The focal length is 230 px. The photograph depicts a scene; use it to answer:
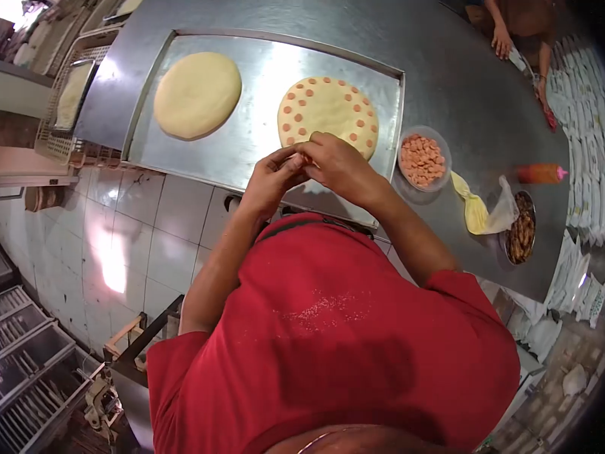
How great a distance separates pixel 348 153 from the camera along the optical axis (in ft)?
1.127

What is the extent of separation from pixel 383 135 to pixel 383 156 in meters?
0.055

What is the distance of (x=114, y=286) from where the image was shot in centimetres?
139.5

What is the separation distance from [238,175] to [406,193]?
1.404ft

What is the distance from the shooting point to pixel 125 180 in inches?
52.16

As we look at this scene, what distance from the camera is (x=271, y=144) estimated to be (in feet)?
1.734

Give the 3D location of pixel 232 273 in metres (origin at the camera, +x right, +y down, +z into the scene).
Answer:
(-0.115, 0.077, 0.369)

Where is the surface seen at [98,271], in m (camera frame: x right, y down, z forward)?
(-1.693, 0.395, 1.368)

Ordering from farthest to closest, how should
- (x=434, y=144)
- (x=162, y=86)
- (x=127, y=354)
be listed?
(x=127, y=354)
(x=434, y=144)
(x=162, y=86)

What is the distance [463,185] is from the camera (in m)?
0.552

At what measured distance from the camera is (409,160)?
1.761 feet

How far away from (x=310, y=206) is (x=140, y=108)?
554 mm

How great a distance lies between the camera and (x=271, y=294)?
0.872 ft

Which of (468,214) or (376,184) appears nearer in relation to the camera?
(376,184)

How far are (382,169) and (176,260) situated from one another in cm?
141.3

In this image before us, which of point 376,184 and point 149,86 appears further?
point 149,86

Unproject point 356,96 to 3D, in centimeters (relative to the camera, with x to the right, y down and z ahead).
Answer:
(13.7, -31.5, 49.3)

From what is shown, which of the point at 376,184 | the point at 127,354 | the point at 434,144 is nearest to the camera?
the point at 376,184

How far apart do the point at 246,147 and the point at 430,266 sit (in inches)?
18.64

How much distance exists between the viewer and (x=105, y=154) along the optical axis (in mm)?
699

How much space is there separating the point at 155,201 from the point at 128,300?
92.1cm

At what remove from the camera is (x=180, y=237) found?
1.392 meters
